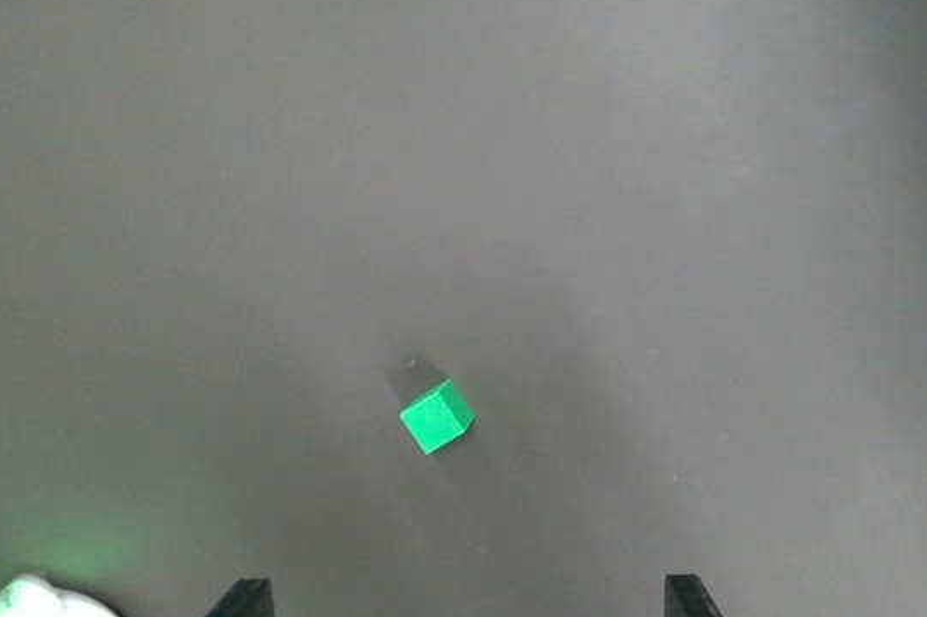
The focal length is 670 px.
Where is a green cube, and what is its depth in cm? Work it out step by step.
Location: (441, 412)
Endpoints: (413, 434), (464, 399)
Apparent span = √((464 − 413)² + (434 − 399)²) = 62 px
True span ≈ 4.6 cm
Depth = focal length × true span / apparent span = 670 × 4.6 / 62 = 49.7 cm
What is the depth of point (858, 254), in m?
0.440
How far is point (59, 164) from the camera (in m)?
0.518
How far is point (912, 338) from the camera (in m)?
0.446
